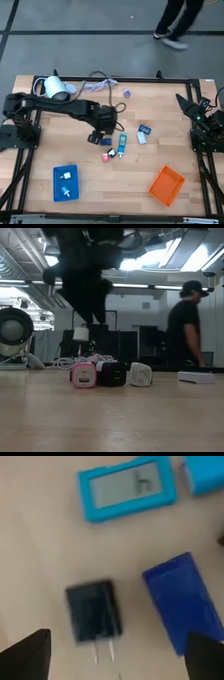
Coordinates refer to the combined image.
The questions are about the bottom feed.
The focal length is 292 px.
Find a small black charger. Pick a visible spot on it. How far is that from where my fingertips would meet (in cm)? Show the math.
Where the fingertips would meet: at (116, 642), depth ~ 11.0 cm
Small black charger: at (94, 610), depth ~ 18.4 cm
Ahead = object depth - fingertip depth = 18.4 - 11.0 = 7.4 cm
Right of the fingertips ~ -0.8 cm
Down from the fingertips ~ -0.7 cm
Total distance = sqrt(ahead**2 + right**2 + down**2) = sqrt(7.4**2 + (-0.8)**2 + (-0.7)**2) = 7.5 cm
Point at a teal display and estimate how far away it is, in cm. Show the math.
Position in the image: (125, 485)
Edge pixels: (81, 497), (173, 474)
Span in pixels = sqrt((173 - 81)**2 + (497 - 474)**2) = 95 px
Actual span ~ 6.3 cm
Depth = focal length * actual span / span in pixels = 292 * 6.3 / 95 = 19.4 cm
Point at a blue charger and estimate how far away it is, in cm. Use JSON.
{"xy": [218, 459], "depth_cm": 17.1}
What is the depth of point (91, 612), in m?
0.185
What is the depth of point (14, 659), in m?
0.078
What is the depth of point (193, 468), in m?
0.175
